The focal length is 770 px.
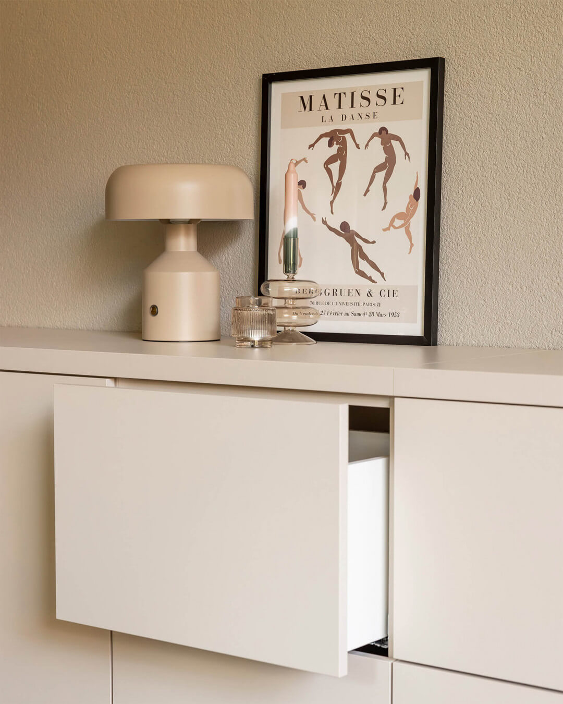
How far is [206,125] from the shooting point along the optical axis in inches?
51.3

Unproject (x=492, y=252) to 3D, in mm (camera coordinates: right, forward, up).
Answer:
(300, 1103, 141)

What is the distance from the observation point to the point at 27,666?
3.57ft

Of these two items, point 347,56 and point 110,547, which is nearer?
point 110,547

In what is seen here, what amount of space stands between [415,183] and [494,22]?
24 cm

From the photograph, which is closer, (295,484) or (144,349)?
(295,484)

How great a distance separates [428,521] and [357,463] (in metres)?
0.10

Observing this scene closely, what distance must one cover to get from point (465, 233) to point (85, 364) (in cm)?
56

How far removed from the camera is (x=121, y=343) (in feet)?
3.69

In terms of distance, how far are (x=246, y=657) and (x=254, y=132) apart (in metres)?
0.80

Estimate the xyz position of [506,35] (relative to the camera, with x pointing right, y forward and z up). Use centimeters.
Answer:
(31, 108, 44)

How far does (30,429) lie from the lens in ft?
3.42

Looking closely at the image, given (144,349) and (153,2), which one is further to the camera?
(153,2)

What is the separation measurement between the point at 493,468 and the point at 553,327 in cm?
36

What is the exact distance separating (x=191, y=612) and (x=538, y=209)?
0.70 metres

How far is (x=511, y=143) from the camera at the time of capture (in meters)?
1.08

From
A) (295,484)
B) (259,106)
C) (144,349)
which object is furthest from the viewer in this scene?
(259,106)

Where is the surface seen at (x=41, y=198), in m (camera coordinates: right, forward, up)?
(-0.45, 1.46, 0.29)

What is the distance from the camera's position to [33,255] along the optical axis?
148 cm

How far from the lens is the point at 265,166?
123cm

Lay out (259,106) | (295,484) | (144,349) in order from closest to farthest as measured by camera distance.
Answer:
1. (295,484)
2. (144,349)
3. (259,106)

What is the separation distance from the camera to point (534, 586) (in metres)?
0.77

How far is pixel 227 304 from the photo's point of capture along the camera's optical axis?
131 cm
